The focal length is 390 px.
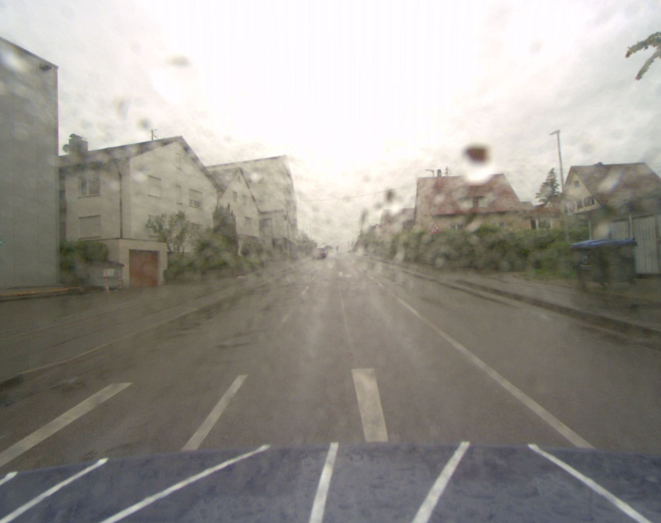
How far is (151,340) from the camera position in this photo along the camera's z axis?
26.6 feet

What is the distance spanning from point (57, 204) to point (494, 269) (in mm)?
22497

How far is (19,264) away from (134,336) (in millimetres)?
12144

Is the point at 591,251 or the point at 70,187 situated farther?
the point at 70,187

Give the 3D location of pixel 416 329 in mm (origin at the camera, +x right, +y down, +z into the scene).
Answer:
(1725, 1351, 7726)

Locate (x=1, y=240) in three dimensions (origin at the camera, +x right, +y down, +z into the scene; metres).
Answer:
(-13.44, -0.87, 15.96)

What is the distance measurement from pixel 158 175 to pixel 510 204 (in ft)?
118

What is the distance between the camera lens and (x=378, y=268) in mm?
27825

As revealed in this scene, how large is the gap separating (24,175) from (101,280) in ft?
18.0

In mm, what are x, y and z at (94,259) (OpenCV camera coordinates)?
(-12116, -120, 20054)

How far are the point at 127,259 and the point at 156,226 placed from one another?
555 centimetres

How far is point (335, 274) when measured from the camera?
22832 millimetres

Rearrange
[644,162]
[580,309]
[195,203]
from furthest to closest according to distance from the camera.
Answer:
[644,162], [195,203], [580,309]

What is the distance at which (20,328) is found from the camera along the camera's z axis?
926 cm

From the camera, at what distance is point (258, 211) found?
5156 centimetres

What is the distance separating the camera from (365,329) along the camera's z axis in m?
7.91

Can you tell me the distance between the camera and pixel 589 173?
4592 centimetres

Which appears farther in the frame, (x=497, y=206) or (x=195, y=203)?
(x=497, y=206)

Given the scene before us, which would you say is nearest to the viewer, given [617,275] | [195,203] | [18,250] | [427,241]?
[617,275]

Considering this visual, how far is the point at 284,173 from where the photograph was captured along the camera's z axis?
193 ft

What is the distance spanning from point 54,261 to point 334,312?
1511 cm

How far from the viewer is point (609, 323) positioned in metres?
7.10

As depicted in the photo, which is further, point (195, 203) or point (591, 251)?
point (195, 203)
